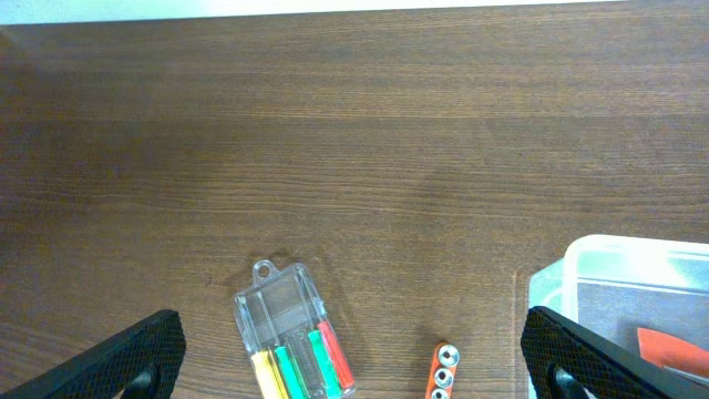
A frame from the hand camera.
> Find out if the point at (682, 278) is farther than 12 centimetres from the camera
Yes.
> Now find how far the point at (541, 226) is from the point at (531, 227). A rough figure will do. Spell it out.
One centimetre.
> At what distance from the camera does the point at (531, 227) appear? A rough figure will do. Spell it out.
Thirty-two centimetres.
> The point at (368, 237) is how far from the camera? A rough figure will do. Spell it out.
Thirty-three centimetres.
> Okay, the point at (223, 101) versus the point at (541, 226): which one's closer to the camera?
The point at (541, 226).
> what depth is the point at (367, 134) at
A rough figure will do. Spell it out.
Thirty-seven centimetres.
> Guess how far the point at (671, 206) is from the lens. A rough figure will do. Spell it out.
Thirty-two centimetres.
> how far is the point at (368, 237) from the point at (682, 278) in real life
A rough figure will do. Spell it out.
Twenty-four centimetres.
